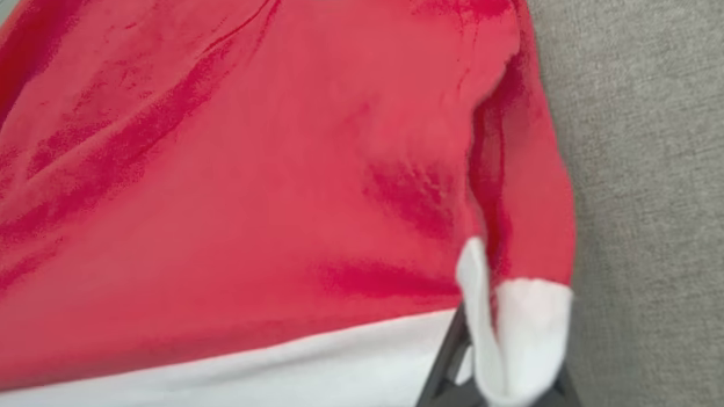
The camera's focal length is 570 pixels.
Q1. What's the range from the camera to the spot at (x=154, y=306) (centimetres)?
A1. 20.1

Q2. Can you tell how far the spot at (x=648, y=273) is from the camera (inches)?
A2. 4.7

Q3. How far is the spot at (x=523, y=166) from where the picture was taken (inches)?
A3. 5.5

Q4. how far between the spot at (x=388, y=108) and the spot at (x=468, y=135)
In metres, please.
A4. 0.035

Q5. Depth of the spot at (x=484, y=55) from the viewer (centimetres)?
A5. 16.1

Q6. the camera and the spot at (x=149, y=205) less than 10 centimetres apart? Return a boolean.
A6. false

